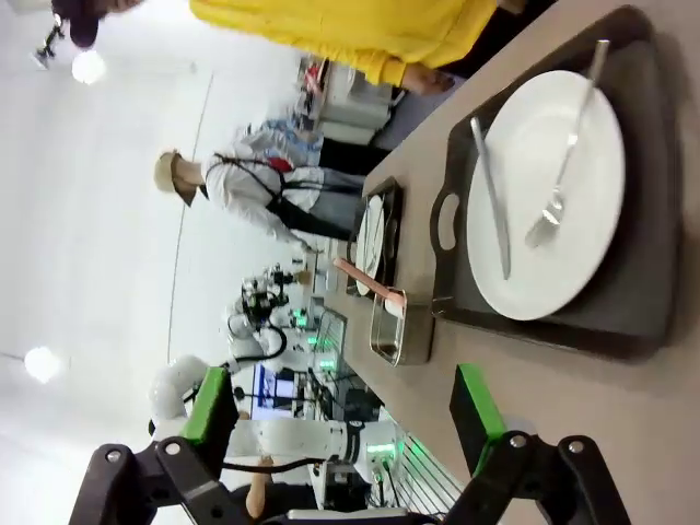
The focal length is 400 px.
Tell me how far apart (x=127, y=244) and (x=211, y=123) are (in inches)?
78.29

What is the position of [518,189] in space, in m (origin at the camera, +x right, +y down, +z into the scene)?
(0.189, -0.089, 0.417)

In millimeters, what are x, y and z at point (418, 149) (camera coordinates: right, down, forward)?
(138, -251, 803)

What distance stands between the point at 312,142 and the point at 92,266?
10.837 ft

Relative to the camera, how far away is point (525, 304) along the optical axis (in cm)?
36.4

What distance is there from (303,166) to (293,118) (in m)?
3.837

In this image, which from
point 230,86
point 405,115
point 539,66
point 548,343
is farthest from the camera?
point 230,86

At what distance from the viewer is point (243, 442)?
0.961 meters

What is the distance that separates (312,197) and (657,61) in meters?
1.505

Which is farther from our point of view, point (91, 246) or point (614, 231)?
point (91, 246)

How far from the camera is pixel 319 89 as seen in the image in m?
4.548

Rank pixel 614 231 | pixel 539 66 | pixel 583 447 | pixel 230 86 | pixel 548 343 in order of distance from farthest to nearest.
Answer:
pixel 230 86, pixel 539 66, pixel 548 343, pixel 614 231, pixel 583 447

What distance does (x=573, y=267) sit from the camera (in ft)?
1.001

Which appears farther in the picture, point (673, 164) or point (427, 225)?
point (427, 225)

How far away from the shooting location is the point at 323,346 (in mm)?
2731

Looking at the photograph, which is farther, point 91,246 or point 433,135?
point 91,246

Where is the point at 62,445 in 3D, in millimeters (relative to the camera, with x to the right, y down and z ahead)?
(-3563, 2181, 3548)

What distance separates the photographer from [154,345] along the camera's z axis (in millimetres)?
4678

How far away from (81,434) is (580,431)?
554.5 centimetres

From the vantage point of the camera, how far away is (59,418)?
394.1 cm

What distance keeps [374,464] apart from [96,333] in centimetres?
486.5

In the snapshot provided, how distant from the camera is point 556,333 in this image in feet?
1.107

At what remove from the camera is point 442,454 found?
515 millimetres
